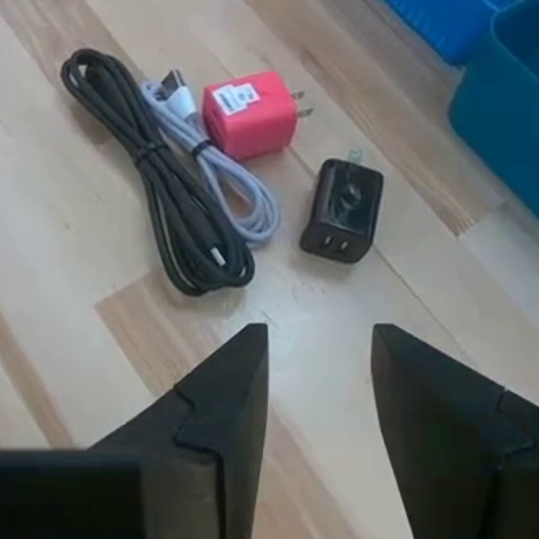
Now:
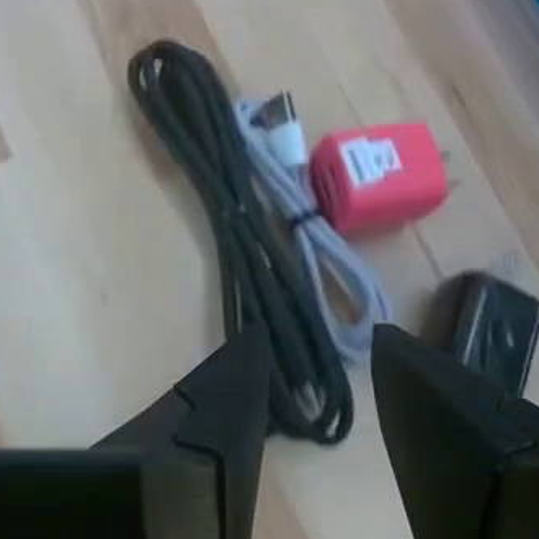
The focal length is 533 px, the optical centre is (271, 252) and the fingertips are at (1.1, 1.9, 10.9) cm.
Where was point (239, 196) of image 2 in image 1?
[150, 140]
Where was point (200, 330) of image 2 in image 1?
[138, 237]
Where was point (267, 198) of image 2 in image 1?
[171, 140]
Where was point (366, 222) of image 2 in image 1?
[244, 142]
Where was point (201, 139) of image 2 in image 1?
[119, 109]
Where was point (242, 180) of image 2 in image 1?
[152, 131]
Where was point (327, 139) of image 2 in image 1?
[205, 92]
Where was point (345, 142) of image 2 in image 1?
[216, 90]
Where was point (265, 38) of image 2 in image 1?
[160, 42]
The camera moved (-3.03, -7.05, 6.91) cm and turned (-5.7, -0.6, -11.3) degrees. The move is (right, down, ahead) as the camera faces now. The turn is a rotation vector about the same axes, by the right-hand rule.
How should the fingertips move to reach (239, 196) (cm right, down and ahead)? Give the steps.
Same point in image 1: (150, 140)
Lens distortion: small
Without the rotation = (150, 140) rotated by (5.7, 0.6, 11.3) degrees = (183, 62)
Shift in y = 62 − 196 = -134 px
Pixels from centre = 62 − 252 = -190 px
Depth = (focal length × move down − pixels from centre × move ahead) / shift = (533 × (-7.05) − (-190) × 6.91) / (-134) = (-3757.65 − (-1312.9)) / (-134) = -2444.75 / (-134) = 18.2 cm
Right of the camera = (x − centre x) × depth / focal length = (239 − 271) × 18.2 / 533 = -1.1 cm
Down from the camera = (y − centre y) × depth / focal length = (196 − 252) × 18.2 / 533 = -1.9 cm
From the fingertips = (right, down, depth) − fingertips = (-1.1, -1.9, 18.2) − (1.1, 1.9, 10.9) = (-2.2, -3.8, 7.3) cm
Between the fingers? no
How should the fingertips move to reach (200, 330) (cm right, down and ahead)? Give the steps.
Same point in image 1: (138, 237)
Lens distortion: small
Without the rotation = (138, 237) rotated by (5.7, 0.6, 11.3) degrees = (153, 159)
Shift in y = 159 − 330 = -171 px
Pixels from centre = 159 − 252 = -93 px
Depth = (focal length × move down − pixels from centre × move ahead) / shift = (533 × (-7.05) − (-93) × 6.91) / (-171) = (-3757.65 − (-642.63)) / (-171) = -3115.02 / (-171) = 18.2 cm
Right of the camera = (x − centre x) × depth / focal length = (200 − 271) × 18.2 / 533 = -2.4 cm
Down from the camera = (y − centre y) × depth / focal length = (330 − 252) × 18.2 / 533 = 2.7 cm
From the fingertips = (right, down, depth) − fingertips = (-2.4, 2.7, 18.2) − (1.1, 1.9, 10.9) = (-3.5, 0.8, 7.3) cm
Between the fingers? no
